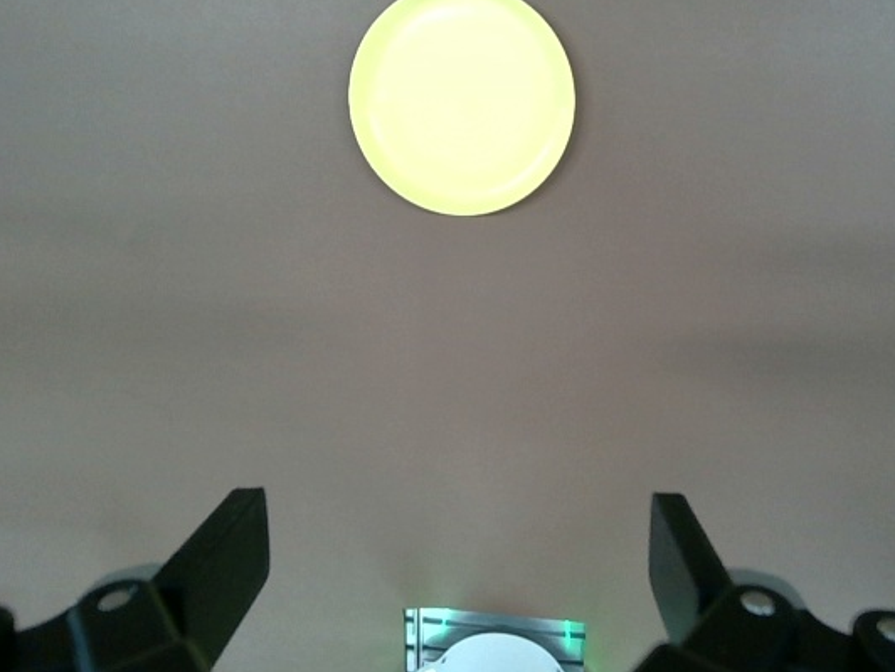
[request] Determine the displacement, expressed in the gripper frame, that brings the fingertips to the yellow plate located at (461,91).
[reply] Left: 0.025 m, then up: 0.164 m, then forward: 0.398 m
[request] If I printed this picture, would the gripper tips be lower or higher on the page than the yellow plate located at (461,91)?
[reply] Lower
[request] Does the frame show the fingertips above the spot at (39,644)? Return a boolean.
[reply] True
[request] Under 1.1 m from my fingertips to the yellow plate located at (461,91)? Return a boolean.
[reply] True
